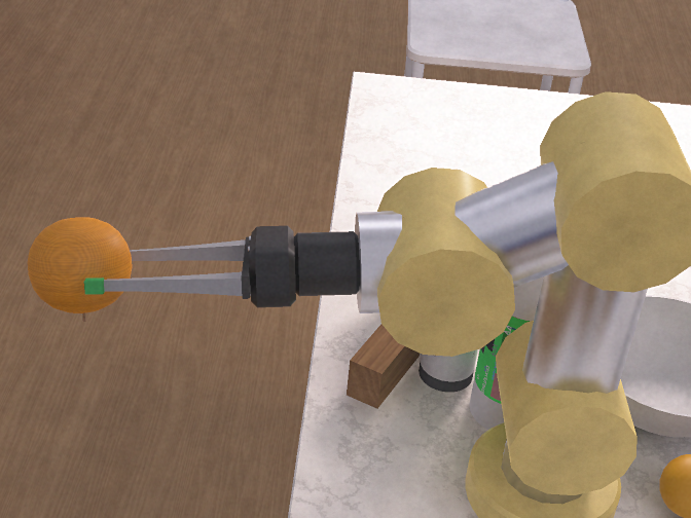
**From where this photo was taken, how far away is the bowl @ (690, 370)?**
1.23 metres.

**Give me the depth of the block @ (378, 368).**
1.14 metres.

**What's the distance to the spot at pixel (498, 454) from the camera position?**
1.07 metres.

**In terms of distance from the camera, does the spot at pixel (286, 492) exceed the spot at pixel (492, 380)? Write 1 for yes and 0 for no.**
1

